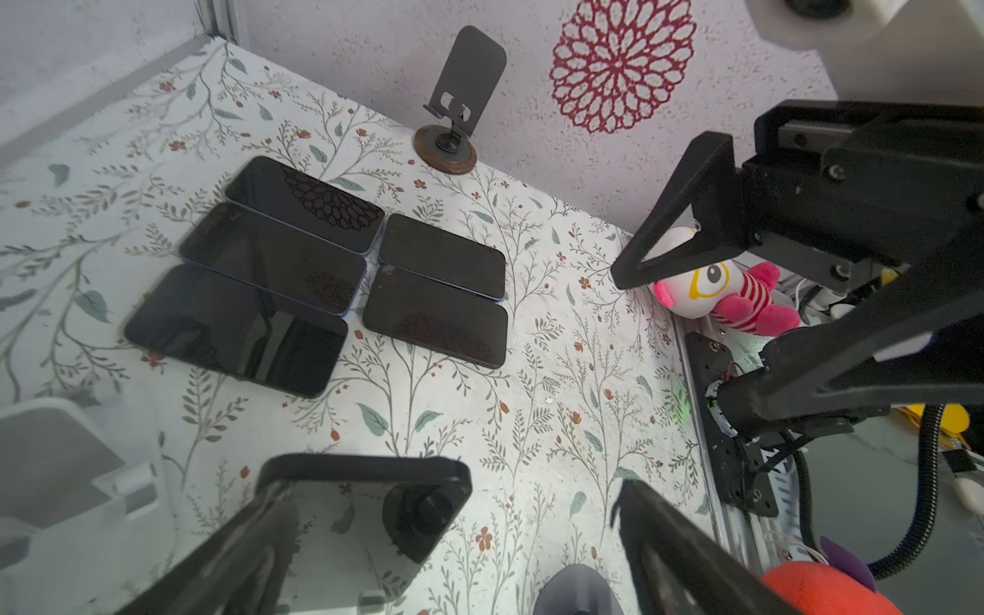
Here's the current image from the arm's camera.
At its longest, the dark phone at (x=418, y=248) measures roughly 14.3 cm.
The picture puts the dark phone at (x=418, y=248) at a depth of 38.0 cm.
